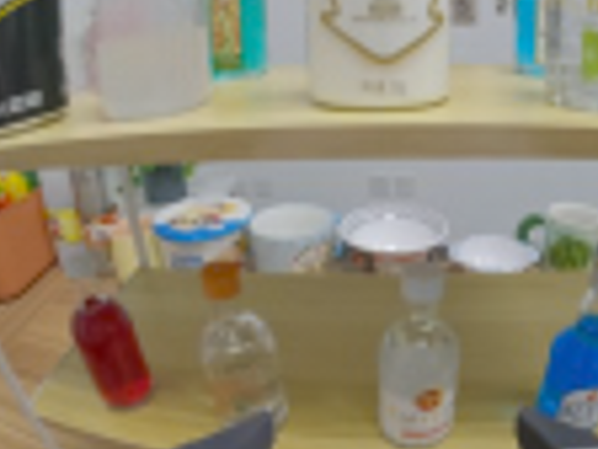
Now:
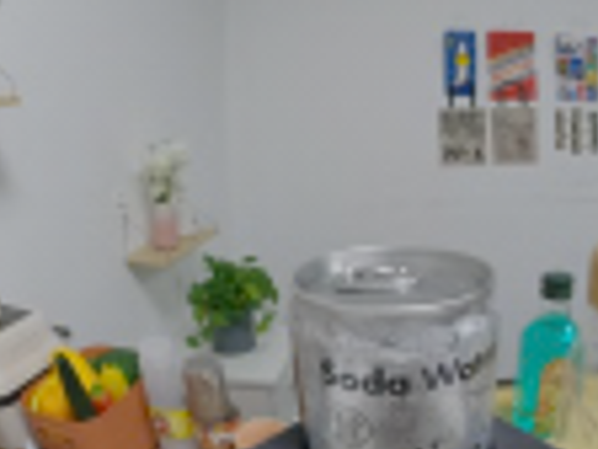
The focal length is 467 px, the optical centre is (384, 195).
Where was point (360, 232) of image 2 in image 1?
hidden
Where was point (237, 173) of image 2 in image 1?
hidden
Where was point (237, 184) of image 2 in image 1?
hidden
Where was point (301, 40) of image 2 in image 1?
out of view
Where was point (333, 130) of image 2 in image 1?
out of view
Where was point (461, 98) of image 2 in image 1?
out of view
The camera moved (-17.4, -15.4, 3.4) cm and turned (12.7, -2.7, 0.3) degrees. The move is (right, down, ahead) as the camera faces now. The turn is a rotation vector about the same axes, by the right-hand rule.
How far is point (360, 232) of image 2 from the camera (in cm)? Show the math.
In image 1: hidden, so can't triangulate
Estimated depth ≈ 199.9 cm
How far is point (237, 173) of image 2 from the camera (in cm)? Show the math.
In image 1: hidden, so can't triangulate
Estimated depth ≈ 199.8 cm
